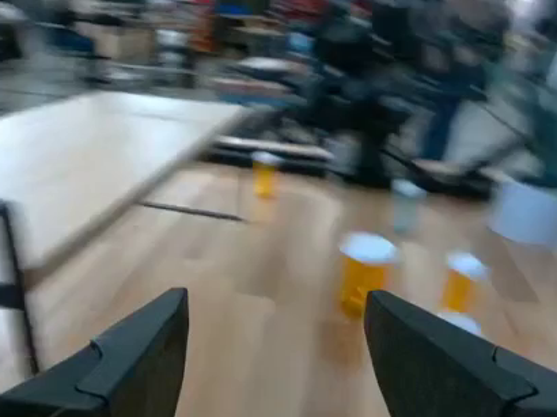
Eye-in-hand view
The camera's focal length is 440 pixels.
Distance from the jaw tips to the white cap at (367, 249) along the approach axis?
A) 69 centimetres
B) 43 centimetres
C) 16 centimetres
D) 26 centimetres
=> D
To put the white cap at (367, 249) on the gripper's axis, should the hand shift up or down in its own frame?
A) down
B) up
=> A
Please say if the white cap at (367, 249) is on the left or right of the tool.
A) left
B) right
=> B
